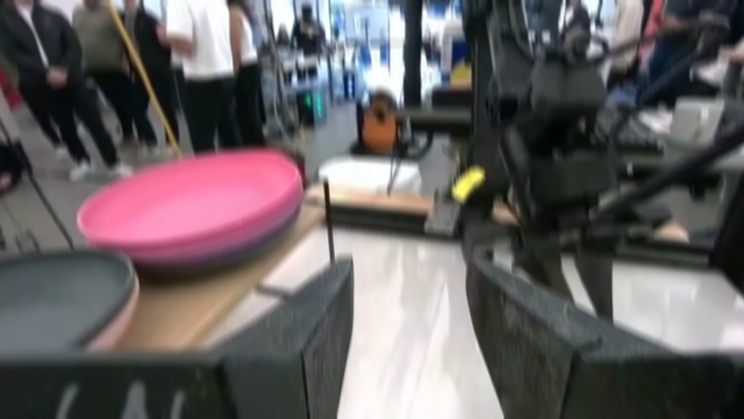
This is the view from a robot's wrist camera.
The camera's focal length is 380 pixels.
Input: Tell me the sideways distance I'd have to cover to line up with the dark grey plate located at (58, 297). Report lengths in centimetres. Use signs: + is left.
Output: 24.4
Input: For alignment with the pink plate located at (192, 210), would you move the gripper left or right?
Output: left
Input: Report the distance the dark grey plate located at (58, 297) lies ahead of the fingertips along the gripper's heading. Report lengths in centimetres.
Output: 13.9
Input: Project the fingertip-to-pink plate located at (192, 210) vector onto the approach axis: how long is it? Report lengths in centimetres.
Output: 25.5
